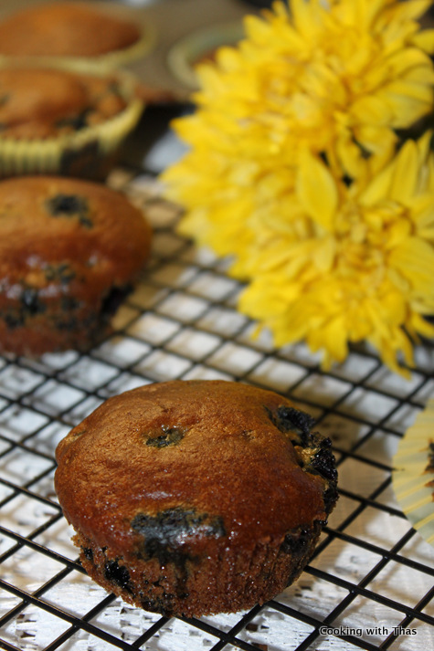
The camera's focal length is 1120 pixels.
How far does the yellow petal at (316,190) lie from the point of view of this shot?
A. 34.4 centimetres B. 19.0 centimetres

A

how far apart the blueberry muffin at (195,496) and point (220,328)
A. 8.1 centimetres B. 12.4 centimetres

B

hey which is further back, point (195,187) or the blueberry muffin at (195,496)
A. the blueberry muffin at (195,496) B. point (195,187)

B

How far apart, point to point, are the yellow petal at (316,190) and point (408,302)?
A. 2.6 centimetres B. 4.5 centimetres

B

